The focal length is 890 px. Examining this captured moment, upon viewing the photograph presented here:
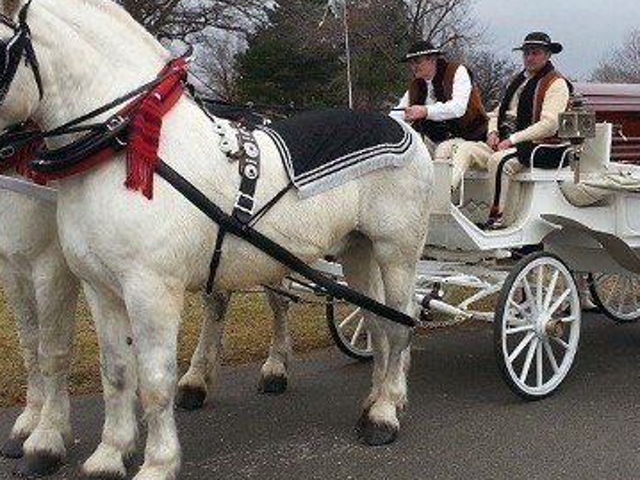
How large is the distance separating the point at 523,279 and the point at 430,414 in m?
0.99

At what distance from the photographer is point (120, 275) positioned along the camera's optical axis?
3729 millimetres

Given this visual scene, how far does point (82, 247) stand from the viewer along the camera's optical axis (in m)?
3.74

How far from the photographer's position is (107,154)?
3.69m

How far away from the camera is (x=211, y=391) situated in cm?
575

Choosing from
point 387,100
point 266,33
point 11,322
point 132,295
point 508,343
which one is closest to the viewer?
point 132,295

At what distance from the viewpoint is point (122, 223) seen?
3659 millimetres

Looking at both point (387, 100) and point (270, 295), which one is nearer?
point (270, 295)

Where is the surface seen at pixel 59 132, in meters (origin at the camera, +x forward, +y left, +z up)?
(3.76, 1.09, 0.45)

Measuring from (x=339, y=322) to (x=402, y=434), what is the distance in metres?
2.01

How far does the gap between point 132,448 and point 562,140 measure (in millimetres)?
3320

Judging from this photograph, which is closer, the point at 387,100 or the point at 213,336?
the point at 213,336

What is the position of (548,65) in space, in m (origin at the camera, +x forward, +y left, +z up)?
(5.92, -1.54, 1.18)

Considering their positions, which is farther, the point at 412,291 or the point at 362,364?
the point at 362,364

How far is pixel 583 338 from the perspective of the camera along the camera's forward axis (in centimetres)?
729

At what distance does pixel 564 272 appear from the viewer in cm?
560

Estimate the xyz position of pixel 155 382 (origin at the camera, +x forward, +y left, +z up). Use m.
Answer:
(3.84, 0.70, -0.61)

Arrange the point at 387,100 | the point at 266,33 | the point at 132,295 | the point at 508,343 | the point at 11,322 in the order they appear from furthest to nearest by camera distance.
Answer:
1. the point at 387,100
2. the point at 266,33
3. the point at 11,322
4. the point at 508,343
5. the point at 132,295

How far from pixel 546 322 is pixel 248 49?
29469 mm

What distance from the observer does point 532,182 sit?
5.62 meters

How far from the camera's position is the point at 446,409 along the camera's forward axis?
17.6ft

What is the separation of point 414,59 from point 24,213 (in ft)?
9.07

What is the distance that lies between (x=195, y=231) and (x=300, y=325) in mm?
3918
